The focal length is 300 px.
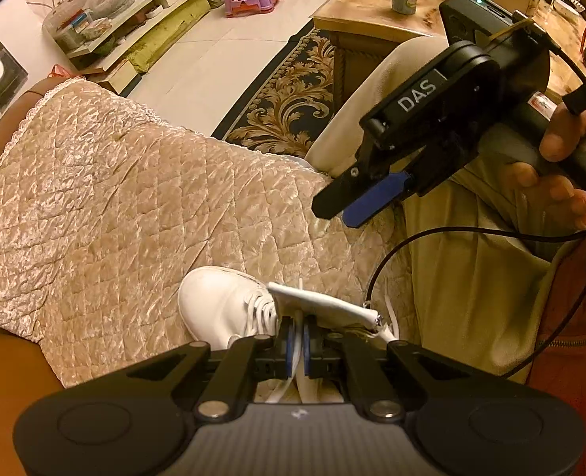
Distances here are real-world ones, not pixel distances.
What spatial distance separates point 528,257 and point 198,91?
4.188 feet

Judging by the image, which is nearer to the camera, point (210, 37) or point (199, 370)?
point (199, 370)

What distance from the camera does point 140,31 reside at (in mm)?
1098

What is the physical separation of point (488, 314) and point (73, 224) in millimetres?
646

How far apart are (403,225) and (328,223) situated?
95mm

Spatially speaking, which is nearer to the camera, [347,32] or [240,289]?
[240,289]

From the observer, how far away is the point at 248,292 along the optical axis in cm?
27.7

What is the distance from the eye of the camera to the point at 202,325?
28.0 centimetres

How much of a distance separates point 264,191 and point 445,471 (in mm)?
383

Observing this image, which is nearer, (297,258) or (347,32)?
(297,258)

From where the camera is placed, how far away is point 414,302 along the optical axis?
30.4 cm

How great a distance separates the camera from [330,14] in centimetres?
42.9

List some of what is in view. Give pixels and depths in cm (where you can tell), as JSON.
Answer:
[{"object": "white lace", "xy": [295, 359]}, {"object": "quilted cover", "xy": [120, 198], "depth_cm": 44.2}, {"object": "white shoe", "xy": [226, 305], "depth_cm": 27.4}]

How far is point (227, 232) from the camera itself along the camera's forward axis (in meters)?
0.381

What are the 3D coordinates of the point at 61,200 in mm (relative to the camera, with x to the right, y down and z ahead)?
(-436, -77, 423)

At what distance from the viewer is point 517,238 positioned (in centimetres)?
21.2

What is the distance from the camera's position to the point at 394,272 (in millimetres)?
328

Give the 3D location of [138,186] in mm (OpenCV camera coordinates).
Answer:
(-260, -90, 442)
